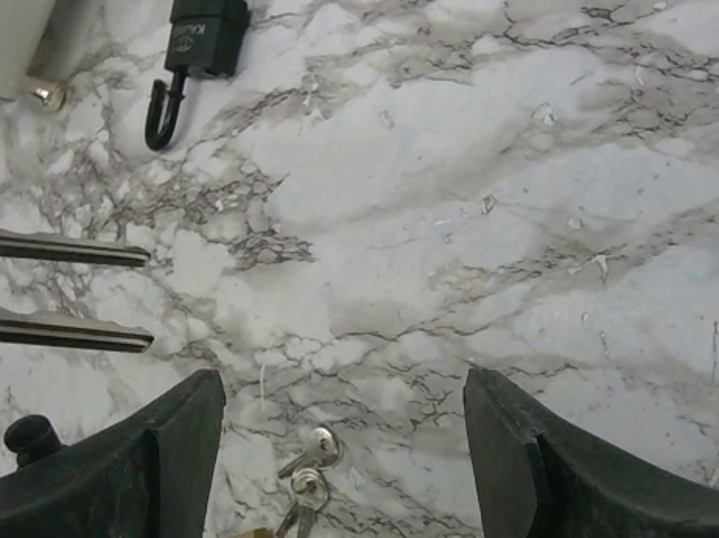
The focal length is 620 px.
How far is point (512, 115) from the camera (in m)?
0.28
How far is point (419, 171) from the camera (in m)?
0.30
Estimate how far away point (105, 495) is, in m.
0.08
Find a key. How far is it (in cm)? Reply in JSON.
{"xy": [322, 453], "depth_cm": 31.1}
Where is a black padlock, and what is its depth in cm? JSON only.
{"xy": [210, 14], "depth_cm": 37.8}
